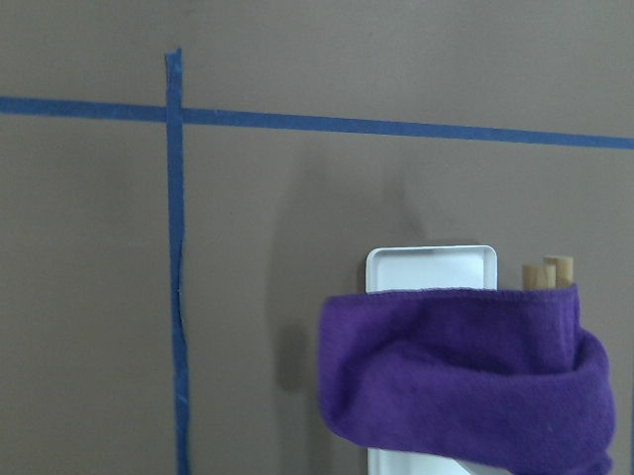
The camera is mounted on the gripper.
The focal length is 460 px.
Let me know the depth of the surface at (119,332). approx. 29.4 cm
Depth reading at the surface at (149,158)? approx. 29.3 cm
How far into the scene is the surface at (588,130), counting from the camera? approx. 39.3 cm
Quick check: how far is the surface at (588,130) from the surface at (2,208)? approx. 44.2 cm
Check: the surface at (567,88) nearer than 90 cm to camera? yes
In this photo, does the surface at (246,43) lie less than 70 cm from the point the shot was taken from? yes
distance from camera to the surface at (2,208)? approx. 27.1 cm
